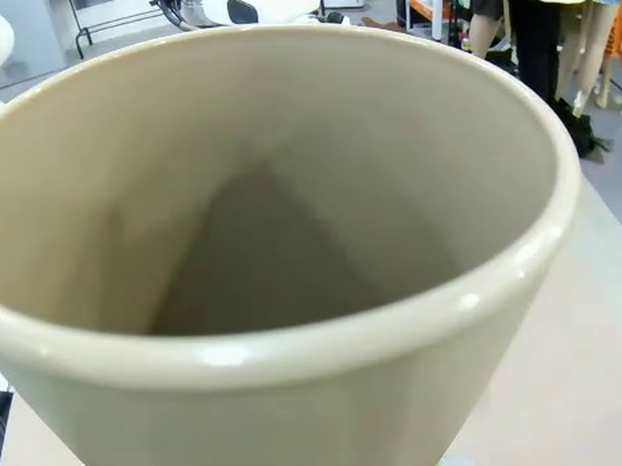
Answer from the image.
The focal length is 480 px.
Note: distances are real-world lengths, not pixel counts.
I want to know how far point x=419, y=332 is from point x=604, y=133. Roughly is fine. Say it as you would aloud. -> two hundred seventy centimetres
I want to know how far point x=512, y=398 is from point x=569, y=348. Roughly is fine. Say it as you would aloud. -> eight centimetres
I want to know how far point x=41, y=446 is from point x=186, y=5. Roughly is fine. Say it as you would aloud. -> forty centimetres
Along the optical axis, what's the offset from point x=186, y=5 to point x=573, y=47? Roughly is fine. Say it as you would aloud. -> one hundred fifty centimetres
How far away does point x=569, y=348 sit from the point where this was shot? Roughly is fine. Say it as you would aloud. -> thirty-nine centimetres
From where this photo was taken, how far away is point x=604, y=133? Roughly is fine. Say it as you would aloud. -> two hundred nineteen centimetres
Which is the more faraway one, point x=419, y=332 or point x=41, y=446? -> point x=41, y=446
